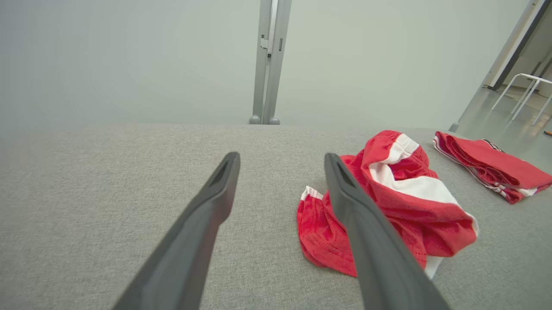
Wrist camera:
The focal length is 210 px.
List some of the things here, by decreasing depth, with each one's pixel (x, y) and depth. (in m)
1. folded red cloth: [467, 156]; 0.382 m
2. folded red cloth: [392, 168]; 0.214 m

